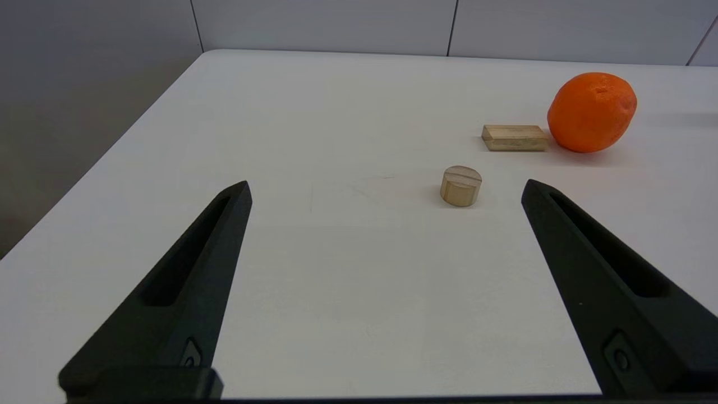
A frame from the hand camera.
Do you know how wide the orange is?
7.1 centimetres
